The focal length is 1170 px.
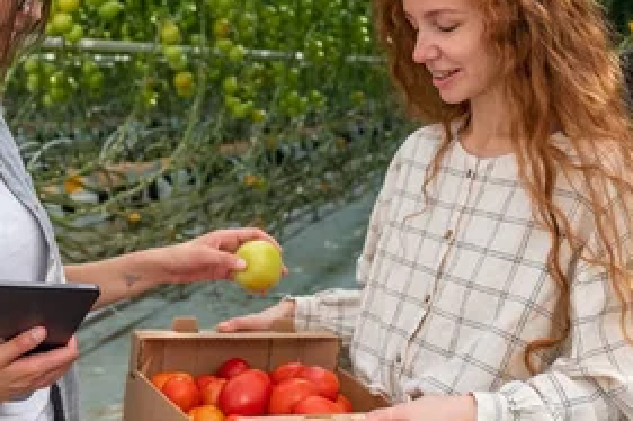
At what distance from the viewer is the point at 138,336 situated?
1.65m

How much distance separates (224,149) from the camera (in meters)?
6.19

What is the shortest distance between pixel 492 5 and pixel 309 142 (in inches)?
269

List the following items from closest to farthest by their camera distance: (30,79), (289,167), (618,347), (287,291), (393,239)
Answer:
(618,347) < (393,239) < (30,79) < (287,291) < (289,167)

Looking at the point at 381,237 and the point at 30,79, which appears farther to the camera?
the point at 30,79

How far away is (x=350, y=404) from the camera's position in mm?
1554

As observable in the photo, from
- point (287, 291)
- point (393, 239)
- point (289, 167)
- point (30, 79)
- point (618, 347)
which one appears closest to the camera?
point (618, 347)

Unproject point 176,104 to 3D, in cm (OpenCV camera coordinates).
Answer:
(-85, -65, 709)

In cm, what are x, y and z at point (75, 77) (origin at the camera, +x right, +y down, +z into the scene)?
(-106, -59, 508)

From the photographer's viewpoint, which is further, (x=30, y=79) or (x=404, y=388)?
(x=30, y=79)

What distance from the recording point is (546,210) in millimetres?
1342

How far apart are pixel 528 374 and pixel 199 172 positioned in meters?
4.40

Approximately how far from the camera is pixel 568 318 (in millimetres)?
1372

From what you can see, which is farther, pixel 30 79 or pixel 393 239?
pixel 30 79

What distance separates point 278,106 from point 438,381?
452 centimetres

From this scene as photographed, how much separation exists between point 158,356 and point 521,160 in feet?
2.02

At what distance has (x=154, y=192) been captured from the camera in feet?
25.4

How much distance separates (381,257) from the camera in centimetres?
157

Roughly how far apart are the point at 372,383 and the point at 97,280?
1.50 feet

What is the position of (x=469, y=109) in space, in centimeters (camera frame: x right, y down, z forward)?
(20, -13, 156)

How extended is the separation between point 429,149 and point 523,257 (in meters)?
0.26

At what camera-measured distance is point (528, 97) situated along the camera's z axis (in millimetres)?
1384

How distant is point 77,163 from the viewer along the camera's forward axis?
4.85 metres
